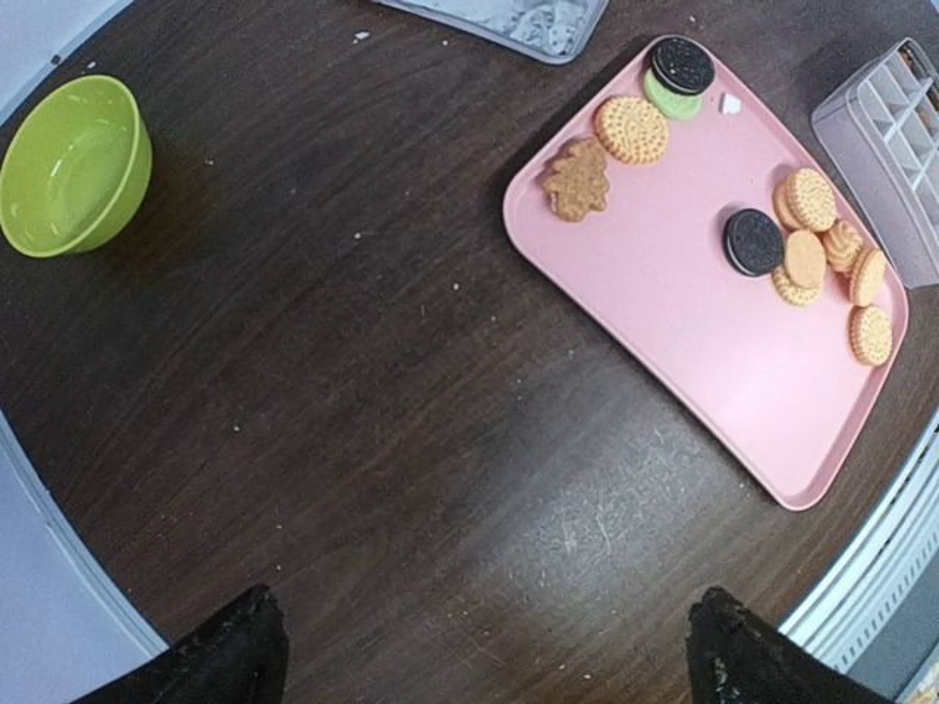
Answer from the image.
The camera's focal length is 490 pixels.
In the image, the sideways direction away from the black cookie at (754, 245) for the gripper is left.
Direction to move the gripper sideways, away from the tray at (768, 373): left.
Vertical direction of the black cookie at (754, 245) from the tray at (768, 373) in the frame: up
